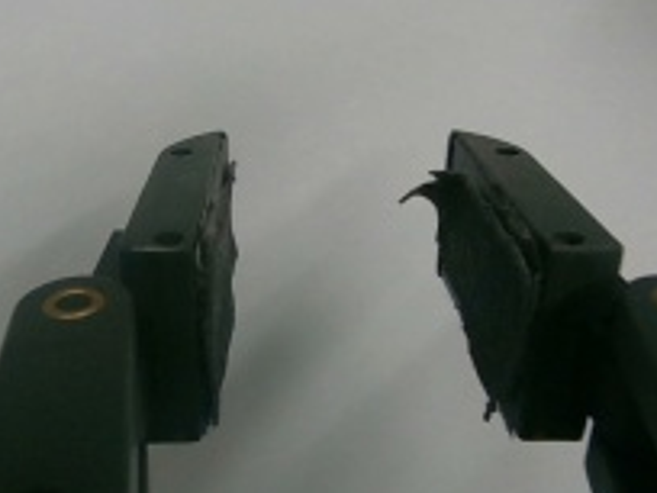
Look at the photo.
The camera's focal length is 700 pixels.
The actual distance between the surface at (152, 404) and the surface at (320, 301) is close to 2 inches.
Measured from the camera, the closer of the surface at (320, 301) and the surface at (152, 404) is the surface at (152, 404).
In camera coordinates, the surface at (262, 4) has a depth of 6 inches.
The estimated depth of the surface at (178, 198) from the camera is 3 inches.
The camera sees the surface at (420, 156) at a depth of 6 inches.
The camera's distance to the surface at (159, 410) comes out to 3 inches.
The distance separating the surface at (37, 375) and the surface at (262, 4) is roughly 5 inches.
